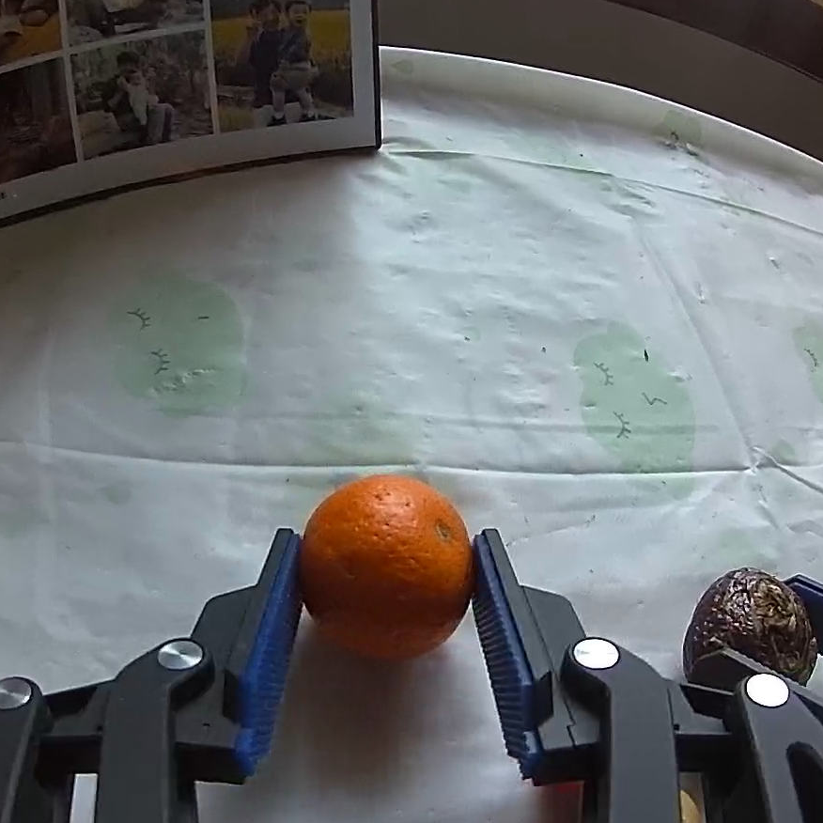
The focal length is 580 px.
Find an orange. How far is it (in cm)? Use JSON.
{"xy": [386, 579], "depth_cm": 10.5}
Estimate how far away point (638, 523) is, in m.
0.15
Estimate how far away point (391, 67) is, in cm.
31.9
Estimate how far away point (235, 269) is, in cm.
20.5
